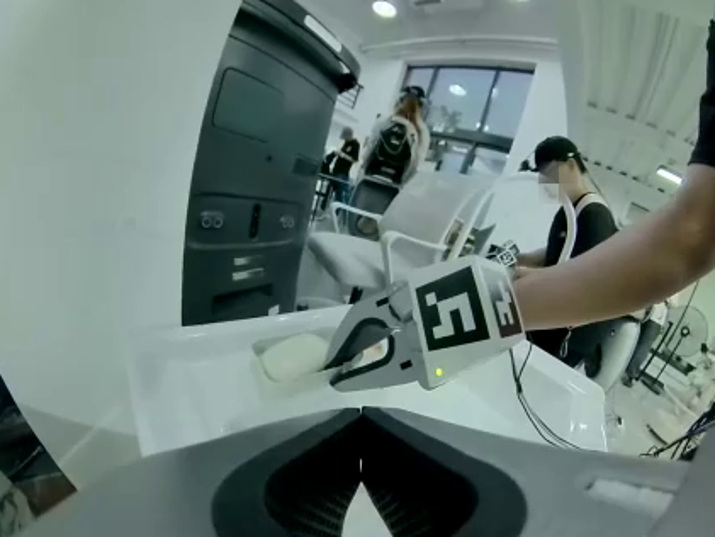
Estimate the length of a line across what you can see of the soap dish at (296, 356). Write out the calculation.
Real span ≈ 5.8 cm
Edge pixels: (291, 336), (300, 388)
Span in the image = √((300 - 291)² + (388 - 336)²) = 53 px
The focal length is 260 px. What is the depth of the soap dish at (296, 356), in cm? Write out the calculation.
Distance from the camera = focal length · real span / span in the image = 260 · 5.8 / 53 = 28.5 cm
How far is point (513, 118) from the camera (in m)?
4.38
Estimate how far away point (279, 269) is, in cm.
74.8
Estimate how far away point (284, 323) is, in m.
0.33
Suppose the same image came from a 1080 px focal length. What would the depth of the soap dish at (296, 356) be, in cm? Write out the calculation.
Distance from the camera = focal length · real span / span in the image = 1080 · 5.8 / 53 = 118.2 cm
